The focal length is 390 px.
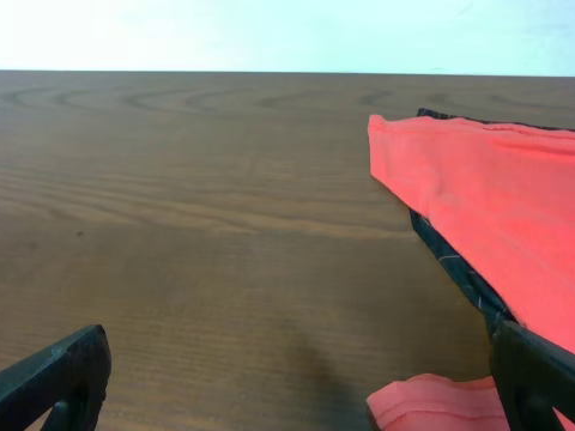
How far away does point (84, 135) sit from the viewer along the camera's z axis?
482 millimetres

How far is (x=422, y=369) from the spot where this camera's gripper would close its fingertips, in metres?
0.17

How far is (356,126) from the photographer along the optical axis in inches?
18.09

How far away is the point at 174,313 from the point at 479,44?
0.52 m

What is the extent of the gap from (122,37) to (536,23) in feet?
1.94

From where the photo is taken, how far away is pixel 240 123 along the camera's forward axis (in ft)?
1.57

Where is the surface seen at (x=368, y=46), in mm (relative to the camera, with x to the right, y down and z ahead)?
(116, -242, 550)

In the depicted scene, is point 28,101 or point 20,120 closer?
point 20,120

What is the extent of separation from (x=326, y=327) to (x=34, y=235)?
0.28 meters

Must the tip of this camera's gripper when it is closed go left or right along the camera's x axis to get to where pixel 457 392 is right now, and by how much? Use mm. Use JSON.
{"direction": "right", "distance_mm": 94}

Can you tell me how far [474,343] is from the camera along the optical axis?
0.25 m

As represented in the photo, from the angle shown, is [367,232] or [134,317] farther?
[367,232]

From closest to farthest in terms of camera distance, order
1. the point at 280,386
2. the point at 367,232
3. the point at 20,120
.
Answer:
the point at 280,386
the point at 367,232
the point at 20,120

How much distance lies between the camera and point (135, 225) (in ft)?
1.16

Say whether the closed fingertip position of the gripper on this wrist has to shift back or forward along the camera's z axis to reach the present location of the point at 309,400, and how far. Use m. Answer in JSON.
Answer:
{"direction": "forward", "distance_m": 0.134}

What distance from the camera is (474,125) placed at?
0.43m

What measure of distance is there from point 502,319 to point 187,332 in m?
0.21

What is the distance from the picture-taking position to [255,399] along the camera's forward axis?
23.2 cm

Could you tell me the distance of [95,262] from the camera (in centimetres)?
32.3

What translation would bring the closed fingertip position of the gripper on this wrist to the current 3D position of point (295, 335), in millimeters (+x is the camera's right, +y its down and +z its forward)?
(3, 46, 167)

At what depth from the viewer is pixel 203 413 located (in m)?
0.23

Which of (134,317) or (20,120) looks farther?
(20,120)

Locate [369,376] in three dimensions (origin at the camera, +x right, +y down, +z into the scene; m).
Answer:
(0.050, 0.099, 0.237)

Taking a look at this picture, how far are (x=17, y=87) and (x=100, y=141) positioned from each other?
268 mm

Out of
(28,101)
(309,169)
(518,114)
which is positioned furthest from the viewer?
(28,101)

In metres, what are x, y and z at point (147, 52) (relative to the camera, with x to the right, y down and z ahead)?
(-0.218, -0.256, 0.609)

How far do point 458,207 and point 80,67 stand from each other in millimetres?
633
